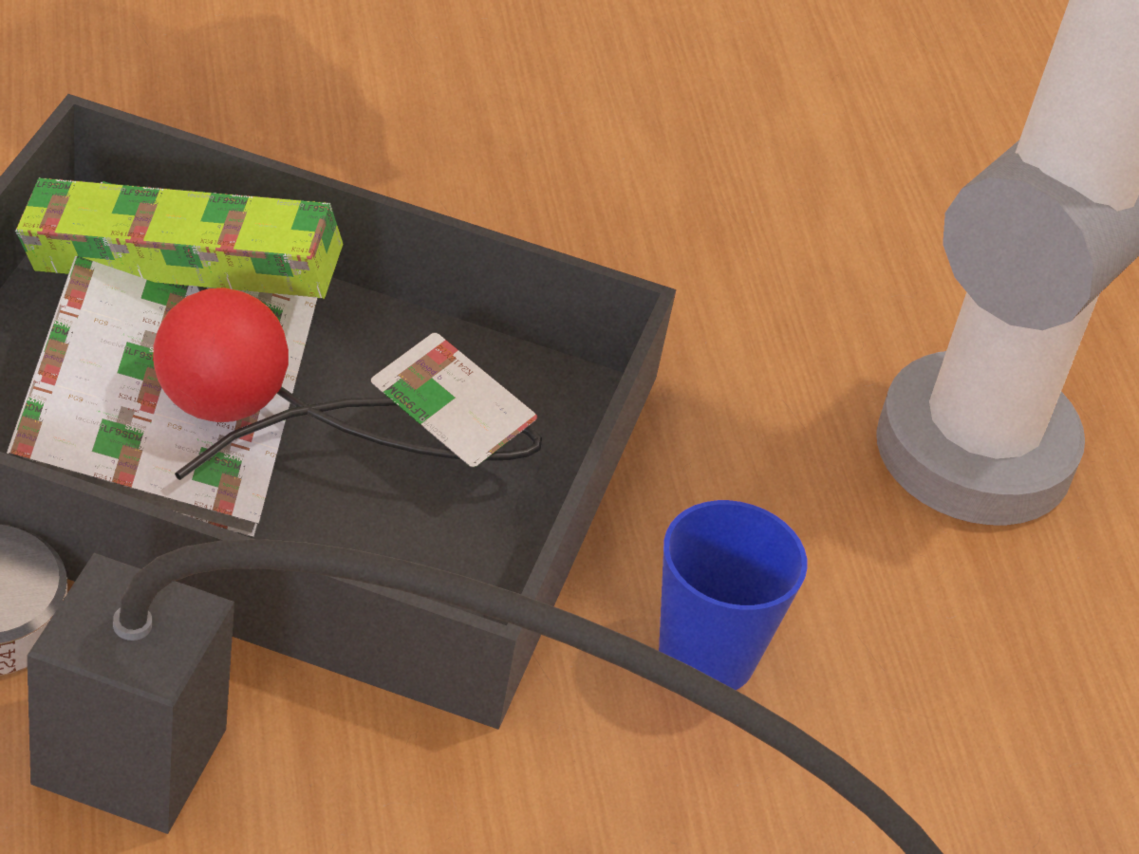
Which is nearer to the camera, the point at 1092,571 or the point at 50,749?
the point at 50,749

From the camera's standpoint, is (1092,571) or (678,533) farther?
(1092,571)

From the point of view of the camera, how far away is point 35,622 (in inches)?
50.33

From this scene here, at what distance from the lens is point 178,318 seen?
1.352 metres

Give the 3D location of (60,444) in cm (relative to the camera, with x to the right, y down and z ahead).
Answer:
(-28.4, 1.0, 136.0)

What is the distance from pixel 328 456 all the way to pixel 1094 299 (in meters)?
0.452

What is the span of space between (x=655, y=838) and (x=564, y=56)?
0.671 meters

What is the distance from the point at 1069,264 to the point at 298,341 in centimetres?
45.2

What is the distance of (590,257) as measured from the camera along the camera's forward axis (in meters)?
1.595

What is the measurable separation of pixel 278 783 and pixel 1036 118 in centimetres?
53.8

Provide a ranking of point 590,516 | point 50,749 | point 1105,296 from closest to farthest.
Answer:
point 50,749 → point 590,516 → point 1105,296

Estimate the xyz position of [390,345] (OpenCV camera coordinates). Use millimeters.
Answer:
(-110, -50, 1506)

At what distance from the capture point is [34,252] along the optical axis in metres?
1.446

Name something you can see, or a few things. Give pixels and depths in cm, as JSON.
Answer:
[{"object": "card", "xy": [454, 399], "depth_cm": 141.6}, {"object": "box", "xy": [183, 236], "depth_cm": 141.1}]

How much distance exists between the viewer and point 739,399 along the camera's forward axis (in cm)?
152.0

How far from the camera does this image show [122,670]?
1.171m

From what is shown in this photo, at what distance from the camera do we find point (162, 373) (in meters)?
1.358

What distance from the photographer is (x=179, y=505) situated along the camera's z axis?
1369 millimetres
